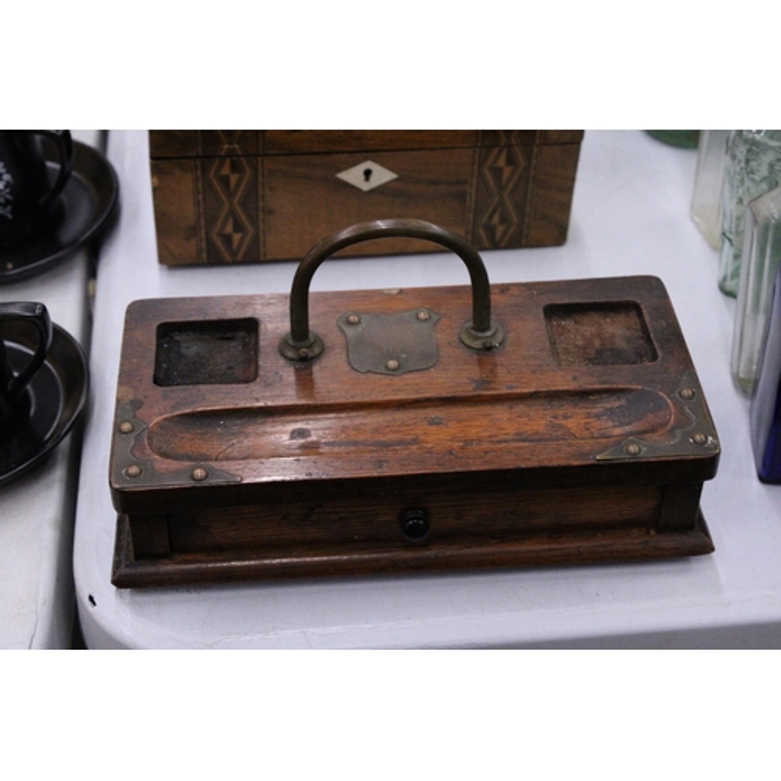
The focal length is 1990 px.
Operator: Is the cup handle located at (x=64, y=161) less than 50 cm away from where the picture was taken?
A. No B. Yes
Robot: A
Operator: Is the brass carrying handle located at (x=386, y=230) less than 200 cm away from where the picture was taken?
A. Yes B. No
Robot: A
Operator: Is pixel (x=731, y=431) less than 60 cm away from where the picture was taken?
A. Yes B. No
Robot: B
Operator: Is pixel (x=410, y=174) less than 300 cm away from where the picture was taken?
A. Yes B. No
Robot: A
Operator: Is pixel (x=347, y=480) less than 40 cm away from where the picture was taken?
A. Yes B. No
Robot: B
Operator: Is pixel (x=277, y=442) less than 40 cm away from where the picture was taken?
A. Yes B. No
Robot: B
